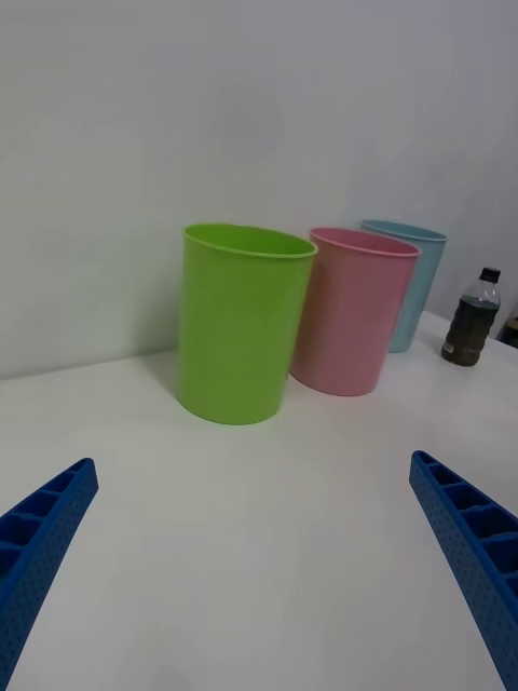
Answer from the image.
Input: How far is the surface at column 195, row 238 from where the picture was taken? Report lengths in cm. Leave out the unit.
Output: 48.1
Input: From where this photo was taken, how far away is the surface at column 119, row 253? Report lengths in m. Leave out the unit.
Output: 0.540
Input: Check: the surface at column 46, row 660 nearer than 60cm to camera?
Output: yes
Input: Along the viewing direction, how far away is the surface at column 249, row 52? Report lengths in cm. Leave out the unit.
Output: 52.5
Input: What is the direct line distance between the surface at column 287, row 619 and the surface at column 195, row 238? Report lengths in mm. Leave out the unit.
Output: 378
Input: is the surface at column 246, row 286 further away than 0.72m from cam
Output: no
